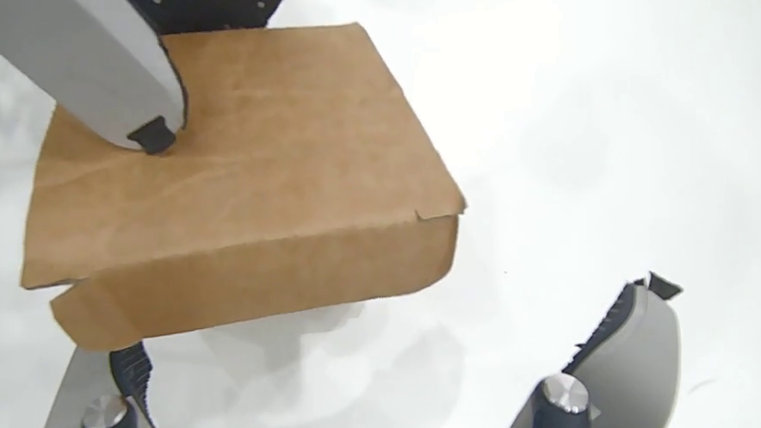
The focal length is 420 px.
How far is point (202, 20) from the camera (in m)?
0.12
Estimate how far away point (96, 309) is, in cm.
7.9
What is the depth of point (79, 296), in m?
0.08
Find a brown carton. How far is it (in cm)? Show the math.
Pixel: (302, 187)
Endpoints: (28, 214), (427, 138)
Size in pixels = √((427 − 28)² + (214 − 138)²) = 406 px
Real size ≈ 8.3 cm
Depth = focal length × real size ÷ size in pixels = 420 × 8.3 ÷ 406 = 8.6 cm
